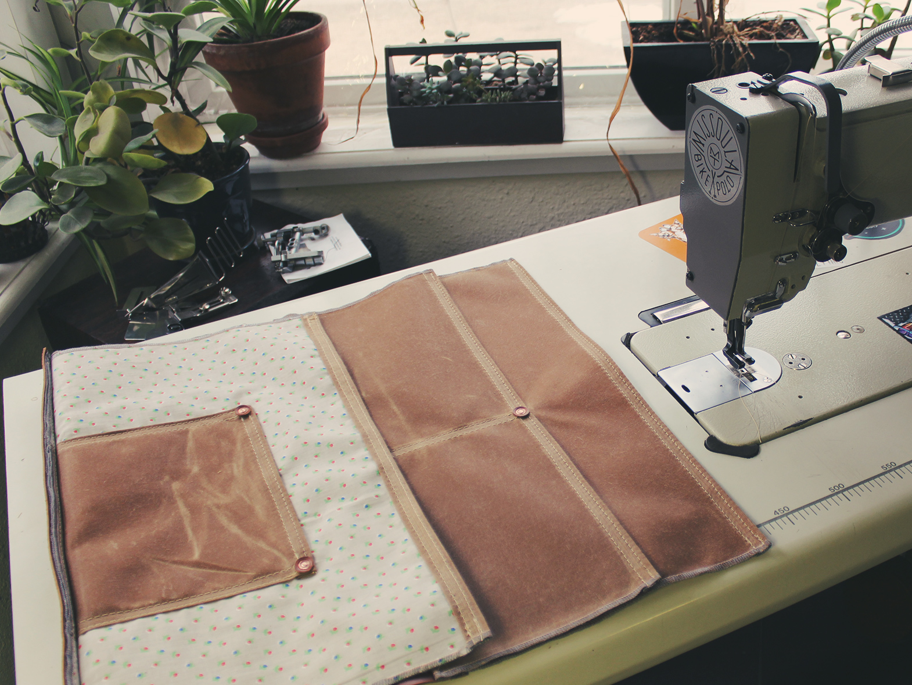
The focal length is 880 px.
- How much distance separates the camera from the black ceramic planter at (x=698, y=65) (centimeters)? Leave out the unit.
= 113.8
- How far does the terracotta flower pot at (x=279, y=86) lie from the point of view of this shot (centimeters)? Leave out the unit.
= 114.9
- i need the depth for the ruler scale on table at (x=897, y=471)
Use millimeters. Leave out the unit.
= 687
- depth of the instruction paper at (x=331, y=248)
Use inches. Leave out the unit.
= 43.1
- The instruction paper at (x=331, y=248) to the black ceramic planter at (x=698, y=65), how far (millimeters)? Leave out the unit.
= 523
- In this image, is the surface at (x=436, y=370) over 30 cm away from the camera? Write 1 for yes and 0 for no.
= 1
